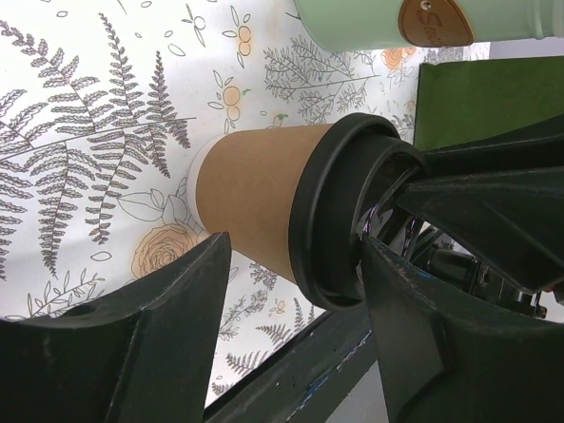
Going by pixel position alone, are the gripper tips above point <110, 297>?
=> Yes.
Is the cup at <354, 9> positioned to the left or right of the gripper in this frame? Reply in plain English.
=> Horizontally, the cup at <354, 9> is offset from the gripper to the right.
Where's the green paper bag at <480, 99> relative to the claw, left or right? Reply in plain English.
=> The green paper bag at <480, 99> lies to the gripper's right.
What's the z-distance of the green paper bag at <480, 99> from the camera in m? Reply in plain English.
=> The green paper bag at <480, 99> is at a depth of 0.380 meters.
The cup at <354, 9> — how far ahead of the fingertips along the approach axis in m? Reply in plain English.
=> Looking down the gripper's axis, the fingertips are behind the cup at <354, 9> by 0.149 meters.
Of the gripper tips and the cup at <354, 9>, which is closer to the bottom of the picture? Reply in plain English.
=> The gripper tips are nearer the bottom of the picture than the cup at <354, 9>.
